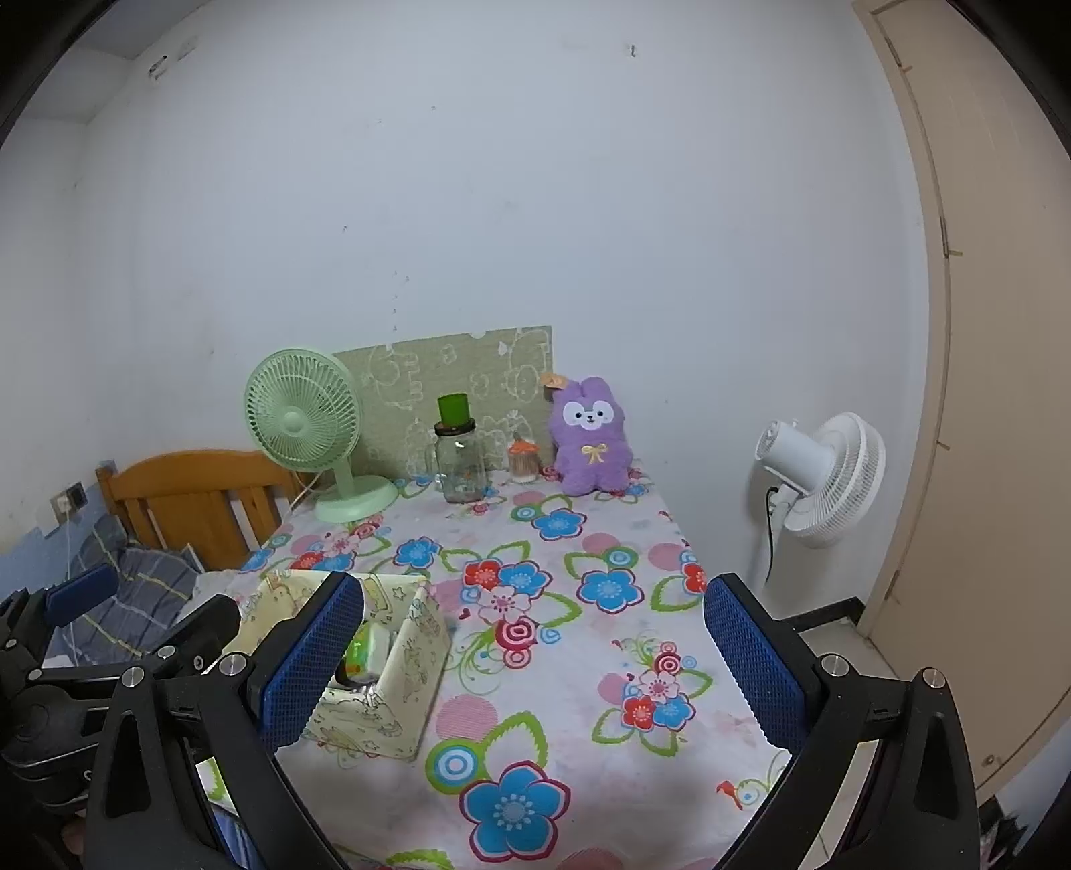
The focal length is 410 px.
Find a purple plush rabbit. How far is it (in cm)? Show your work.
Pixel: (586, 424)
Edges: (556, 442), (623, 431)
Size in pixels = √((623 - 556)² + (442 - 431)²) = 68 px
Real size ≈ 12.3 cm
Depth = focal length × real size / size in pixels = 410 × 12.3 / 68 = 74.2 cm
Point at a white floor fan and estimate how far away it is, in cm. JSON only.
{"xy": [831, 472], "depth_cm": 64.5}
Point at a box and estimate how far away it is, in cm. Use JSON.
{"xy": [385, 720], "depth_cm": 24.7}
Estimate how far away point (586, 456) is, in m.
0.70
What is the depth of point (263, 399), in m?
0.56
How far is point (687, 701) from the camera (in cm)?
31.1
